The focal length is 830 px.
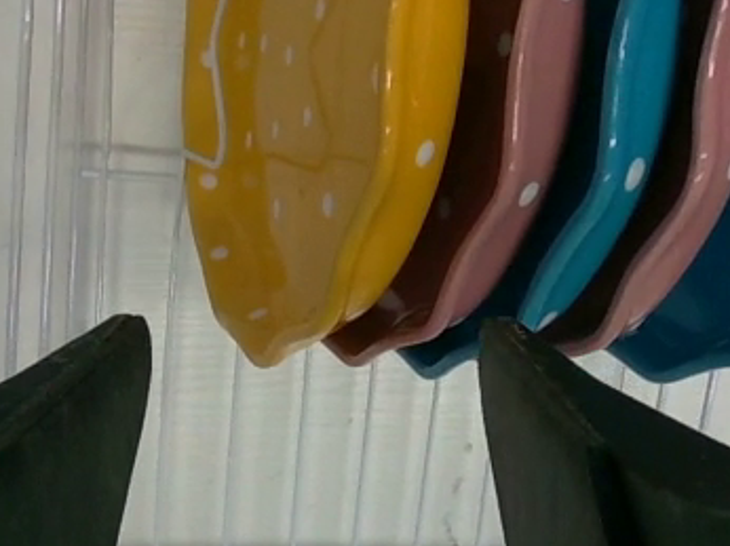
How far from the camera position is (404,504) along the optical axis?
40.6 centimetres

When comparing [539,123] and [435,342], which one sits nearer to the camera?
[539,123]

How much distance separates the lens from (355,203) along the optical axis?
0.615 feet

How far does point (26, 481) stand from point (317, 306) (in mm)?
121

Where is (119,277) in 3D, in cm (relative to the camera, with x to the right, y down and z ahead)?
(-10.7, 0.2, 35.8)

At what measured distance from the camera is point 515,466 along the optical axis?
0.403 feet

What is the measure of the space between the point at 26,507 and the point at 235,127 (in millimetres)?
215

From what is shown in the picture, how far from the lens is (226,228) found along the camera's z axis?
0.30 metres

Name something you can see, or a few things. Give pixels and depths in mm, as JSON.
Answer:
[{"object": "orange-yellow plate", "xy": [317, 43], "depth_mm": 224}, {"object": "dish rack", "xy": [41, 43], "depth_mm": 330}, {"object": "pink plate", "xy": [517, 43], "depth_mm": 172}, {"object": "blue plate", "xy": [623, 64], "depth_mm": 174}]

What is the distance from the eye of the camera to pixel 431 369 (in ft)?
0.81

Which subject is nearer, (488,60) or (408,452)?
(488,60)

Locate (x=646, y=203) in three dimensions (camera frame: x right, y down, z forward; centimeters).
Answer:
(6.6, -1.6, 19.5)

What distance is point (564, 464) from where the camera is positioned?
0.316 feet

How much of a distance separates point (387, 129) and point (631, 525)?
11.2 centimetres

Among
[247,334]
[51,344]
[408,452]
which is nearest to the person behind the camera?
[247,334]

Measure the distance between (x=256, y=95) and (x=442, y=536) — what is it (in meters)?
0.24

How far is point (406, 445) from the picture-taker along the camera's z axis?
1.309 ft

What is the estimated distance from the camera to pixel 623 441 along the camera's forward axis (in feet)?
0.29
